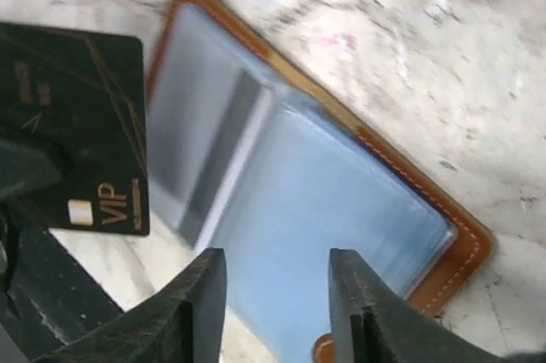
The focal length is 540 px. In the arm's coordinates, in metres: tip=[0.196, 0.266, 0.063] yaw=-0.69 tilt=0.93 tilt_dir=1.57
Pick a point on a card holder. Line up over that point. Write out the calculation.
Card holder: at (309, 188)
Spot straight below the gripper: (361, 227)
Offset right in the picture ~ -0.021 m
Offset up in the picture ~ 0.010 m
Picture right, in the arm's axes = (cos(yaw), sin(yaw)) = (cos(-0.69), sin(-0.69)) = (0.771, -0.637)
Picture up, in the arm's axes = (-sin(yaw), cos(yaw)) = (0.637, 0.771)
Move = offset right * picture right + offset up * picture up = -0.021 * (0.771, -0.637) + 0.010 * (0.637, 0.771) = (-0.010, 0.021) m
Goal = tip + move = (0.196, 0.266) + (-0.010, 0.021) = (0.186, 0.287) m
Length of the move = sqrt((-0.010)**2 + 0.021**2) = 0.023 m
Already lined up (within 0.02 m)? 0.023 >= 0.02, so no
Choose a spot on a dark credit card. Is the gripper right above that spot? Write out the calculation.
Dark credit card: at (75, 137)
Spot straight below the gripper: (361, 227)
Offset right in the picture ~ -0.086 m
Offset up in the picture ~ 0.029 m
Picture right, in the arm's axes = (cos(yaw), sin(yaw)) = (cos(-0.69), sin(-0.69)) = (0.771, -0.637)
Picture up, in the arm's axes = (-sin(yaw), cos(yaw)) = (0.637, 0.771)
Move = offset right * picture right + offset up * picture up = -0.086 * (0.771, -0.637) + 0.029 * (0.637, 0.771) = (-0.048, 0.077) m
Goal = tip + move = (0.196, 0.266) + (-0.048, 0.077) = (0.148, 0.343) m
Length of the move = sqrt((-0.048)**2 + 0.077**2) = 0.091 m
Lined up (within 0.02 m)? 0.091 >= 0.02, so no
